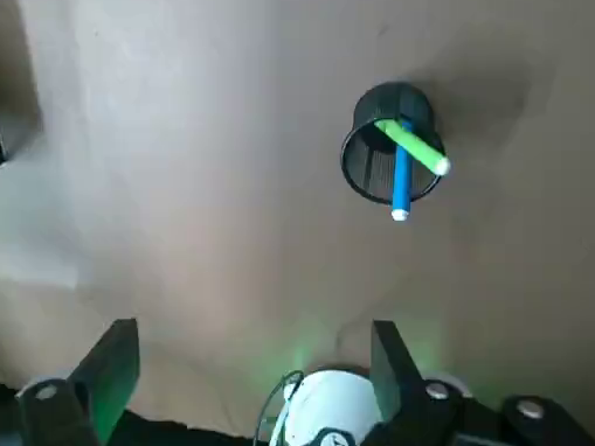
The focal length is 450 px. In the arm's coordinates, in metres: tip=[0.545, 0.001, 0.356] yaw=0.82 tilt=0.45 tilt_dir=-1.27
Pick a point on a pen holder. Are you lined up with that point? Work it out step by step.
Pen holder: at (375, 162)
Going straight down, the gripper lands at: (354, 60)
Offset right in the image ≈ 0.031 m
Offset up in the image ≈ -0.101 m
Image right, in the arm's axes = (cos(yaw), sin(yaw)) = (cos(0.82), sin(0.82)) = (0.682, 0.731)
Image up, in the arm's axes = (-sin(yaw), cos(yaw)) = (-0.731, 0.682)
Move = offset right · image right + offset up · image up = 0.031 · (0.682, 0.731) + (-0.101) · (-0.731, 0.682) = (0.095, -0.046) m
Target = tip + move = (0.545, 0.001) + (0.095, -0.046) = (0.640, -0.045) m
Distance to move = √(0.095² + (-0.046)²) = 0.106 m
Lined up (within 0.02 m)? 0.106 ≥ 0.02, so no
